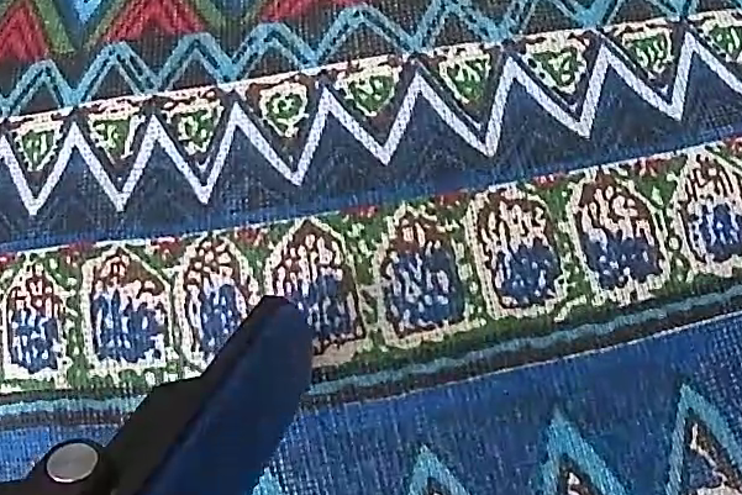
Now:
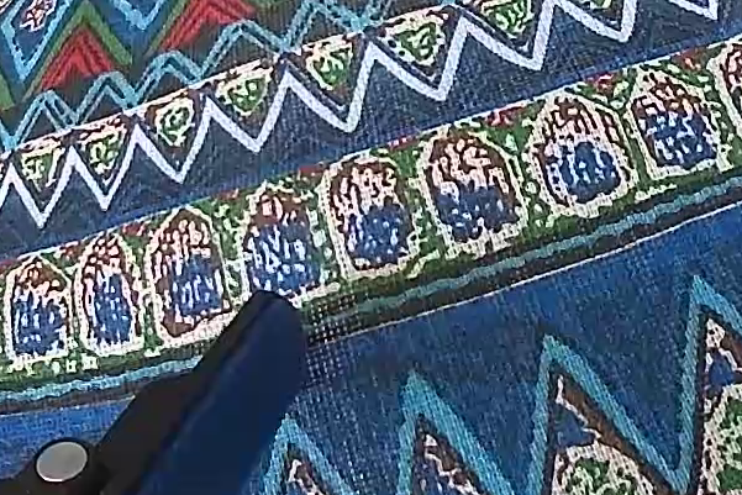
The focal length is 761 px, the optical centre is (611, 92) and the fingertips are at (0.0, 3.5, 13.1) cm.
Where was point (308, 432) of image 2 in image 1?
[450, 466]
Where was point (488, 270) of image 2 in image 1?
[632, 319]
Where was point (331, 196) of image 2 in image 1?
[478, 230]
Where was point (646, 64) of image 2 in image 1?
out of view
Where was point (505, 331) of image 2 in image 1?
[646, 378]
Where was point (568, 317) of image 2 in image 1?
[702, 369]
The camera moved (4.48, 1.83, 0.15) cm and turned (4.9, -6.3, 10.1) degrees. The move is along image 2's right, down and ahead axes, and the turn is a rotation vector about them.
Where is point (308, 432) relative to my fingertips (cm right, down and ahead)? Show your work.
Same point in image 1: (450, 466)
Lens distortion: too large to triangulate
Depth by eye ≈ 10.3 cm
Right of the camera ≈ -4.7 cm
Down from the camera ≈ 5.3 cm
From the fingertips = (right, down, depth) − fingertips = (-4.7, 5.3, 10.3) − (0.0, 3.5, 13.1) = (-4.7, 1.8, -2.8) cm
Would closing now pinch that exact spot? maybe
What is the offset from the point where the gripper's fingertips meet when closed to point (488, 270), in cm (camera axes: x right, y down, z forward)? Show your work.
Same point in image 1: (632, 319)
Lens distortion: small
Corrected for the turn = (632, 319) rotated by (-4.9, 6.3, -10.1) degrees = (765, 380)
Disparity in x = 765 − 488 = 277 px
Pixels from centre = 765 − 611 = 154 px
Depth = (focal length × move right − pixels from centre × move ahead) / disparity = (761 × 4.48 − 154 × 0.15) / 277 = (3409.28 − 23.1) / 277 = 3386.18 / 277 = 12.2 cm
Right of the camera = (x − centre x) × depth / focal length = (488 − 611) × 12.2 / 761 = -2.0 cm
Down from the camera = (y − centre y) × depth / focal length = (270 − 92) × 12.2 / 761 = 2.9 cm
From the fingertips = (right, down, depth) − fingertips = (-2.0, 2.9, 12.2) − (0.0, 3.5, 13.1) = (-2.0, -0.6, -0.9) cm
Would closing now pinch that exact spot? maybe
